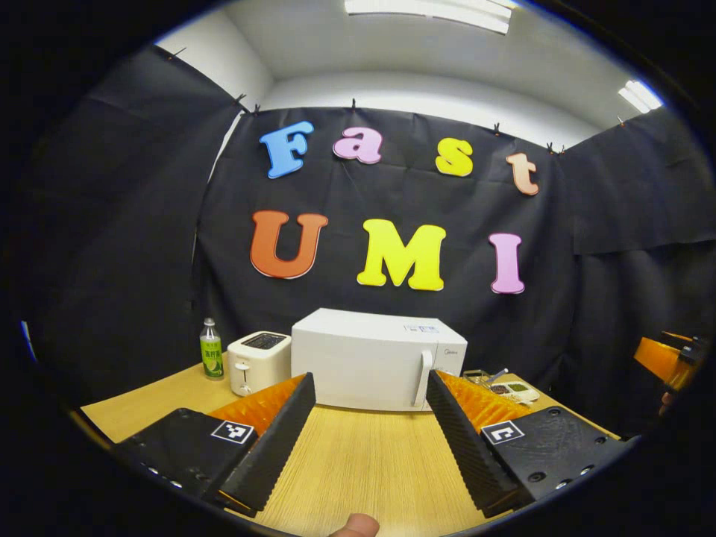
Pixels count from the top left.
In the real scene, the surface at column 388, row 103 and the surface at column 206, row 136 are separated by ninety-two centimetres, point to point.
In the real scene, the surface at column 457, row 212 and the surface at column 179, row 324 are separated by one hundred twenty-nine centimetres, point to point.
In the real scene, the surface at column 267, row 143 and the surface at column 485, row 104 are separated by one hundred twenty-eight centimetres, point to point.
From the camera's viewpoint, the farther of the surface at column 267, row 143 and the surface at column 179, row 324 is the surface at column 267, row 143.
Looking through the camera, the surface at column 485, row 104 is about ninety-six centimetres away.
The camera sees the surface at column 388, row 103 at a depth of ninety-seven centimetres.
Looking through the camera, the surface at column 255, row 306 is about eighty-six centimetres away.
